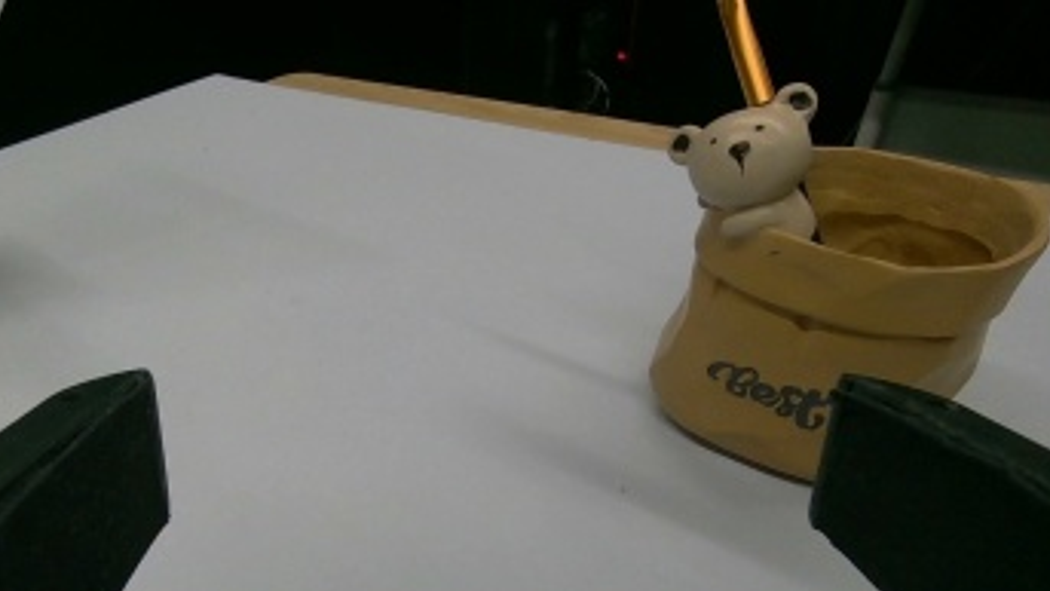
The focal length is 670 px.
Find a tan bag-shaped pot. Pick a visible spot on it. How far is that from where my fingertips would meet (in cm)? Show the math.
Where the fingertips would meet: at (479, 406), depth ≈ 11.2 cm
Tan bag-shaped pot: at (837, 329), depth ≈ 16.3 cm
Forward = object depth - fingertip depth = 16.3 - 11.2 = 5.1 cm
Right of the fingertips ≈ 9.2 cm
Down from the fingertips ≈ -1.6 cm
Straight-line distance = √(forward² + right² + down²) = √(5.1² + 9.2² + (-1.6)²) = 10.6 cm
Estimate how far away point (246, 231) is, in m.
0.370
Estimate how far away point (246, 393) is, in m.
0.257
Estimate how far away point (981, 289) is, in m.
0.148
